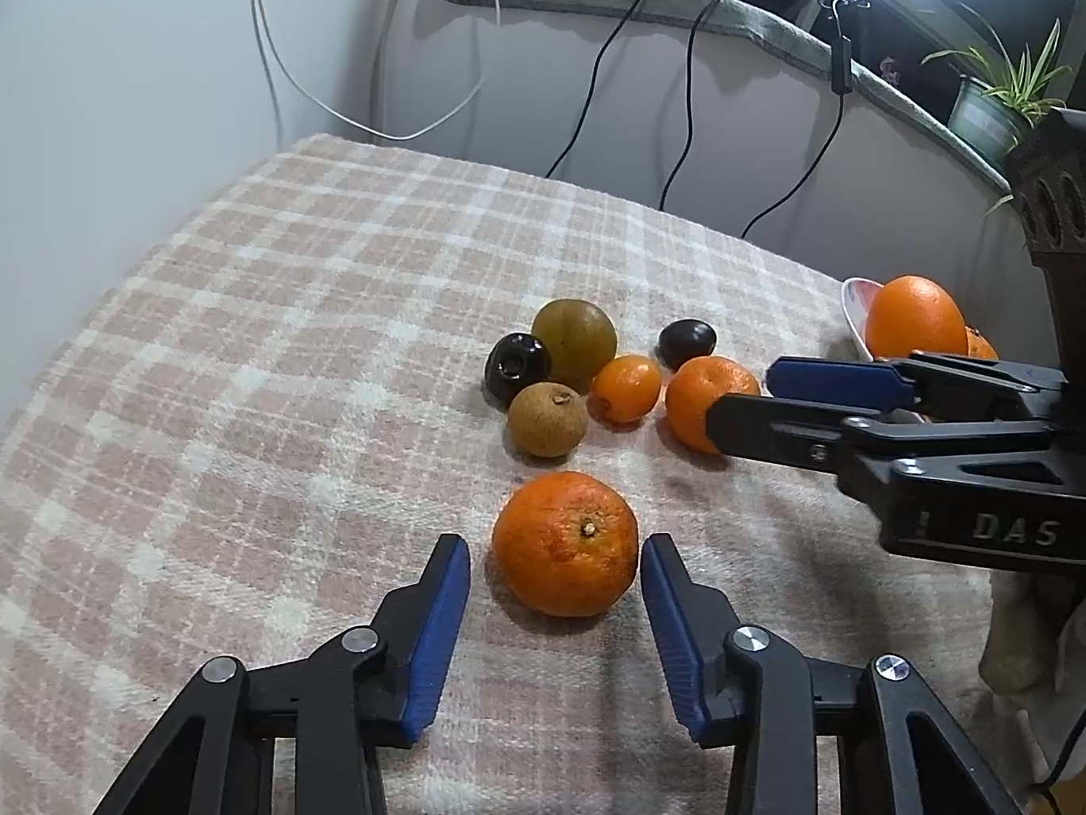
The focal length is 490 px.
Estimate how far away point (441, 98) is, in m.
0.422
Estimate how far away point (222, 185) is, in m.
0.235
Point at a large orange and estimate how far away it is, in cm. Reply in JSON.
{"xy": [567, 539], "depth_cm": 11.3}
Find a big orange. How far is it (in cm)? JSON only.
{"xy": [915, 314], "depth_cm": 19.9}
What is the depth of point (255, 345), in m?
0.164
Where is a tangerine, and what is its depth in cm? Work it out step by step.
Location: (625, 389)
Endpoints: (591, 389), (660, 389)
Apparent size = 660 − 591 = 69 px
Physical size ≈ 2.7 cm
Distance = focal length × physical size ÷ apparent size = 490 × 2.7 ÷ 69 = 19.2 cm
